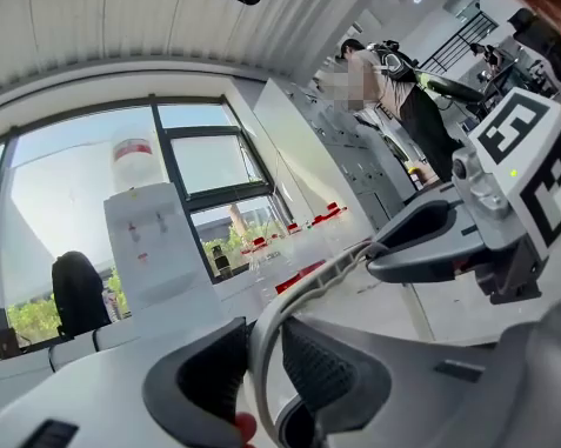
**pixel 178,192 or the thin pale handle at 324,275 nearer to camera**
I'd say the thin pale handle at 324,275.

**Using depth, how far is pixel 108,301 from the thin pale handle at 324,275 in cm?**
The distance is about 109.5cm.

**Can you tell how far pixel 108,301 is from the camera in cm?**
Around 62.2cm.

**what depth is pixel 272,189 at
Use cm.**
I'd estimate 180.4cm.

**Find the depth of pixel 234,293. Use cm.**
It's about 92.9cm away.

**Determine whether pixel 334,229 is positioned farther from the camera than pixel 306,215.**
No.

